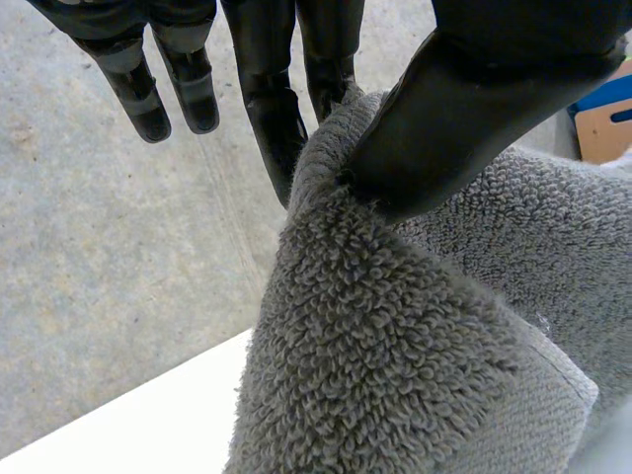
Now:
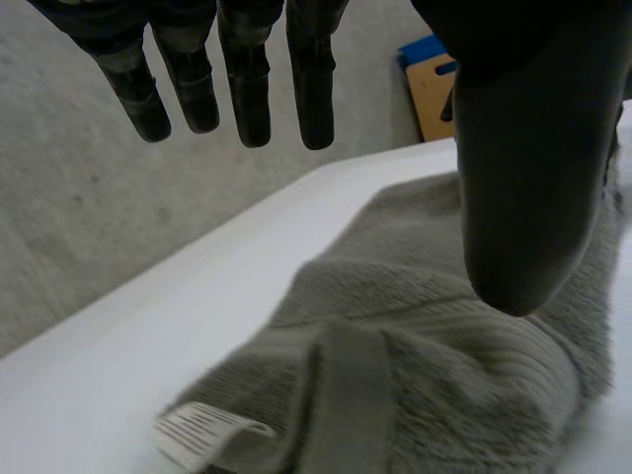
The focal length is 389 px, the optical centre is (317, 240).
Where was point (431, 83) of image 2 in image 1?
[603, 130]
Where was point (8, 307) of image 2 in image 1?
[236, 302]
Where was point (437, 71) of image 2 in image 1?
[613, 118]
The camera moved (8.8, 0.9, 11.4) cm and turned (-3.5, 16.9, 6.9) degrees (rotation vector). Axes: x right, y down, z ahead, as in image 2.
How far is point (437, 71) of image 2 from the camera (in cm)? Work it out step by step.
Same point in image 1: (613, 118)
Lens distortion: small
Corrected for the turn = (613, 118) rotated by (3.5, -16.9, -6.9) degrees = (451, 88)
Shift in y = 88 − 71 = 17 px
Pixels from centre = 88 − 240 = -152 px
Depth = (focal length × move down − pixels from centre × move ahead) ÷ shift = (389 × 0.9 − (-152) × 11.4) ÷ 17 = (350.1 − (-1732.8)) ÷ 17 = 2082.9 ÷ 17 = 122.5 cm
